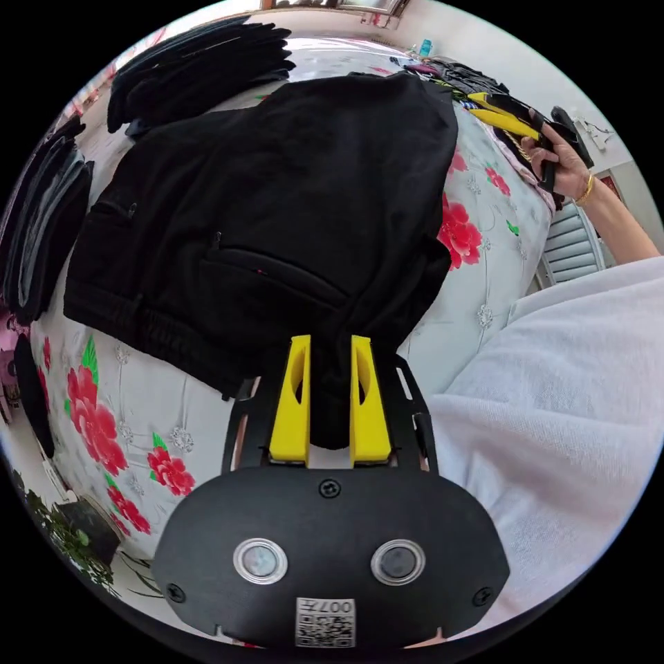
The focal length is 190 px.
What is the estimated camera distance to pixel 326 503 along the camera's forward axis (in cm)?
4.1

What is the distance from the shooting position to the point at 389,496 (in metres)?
0.042
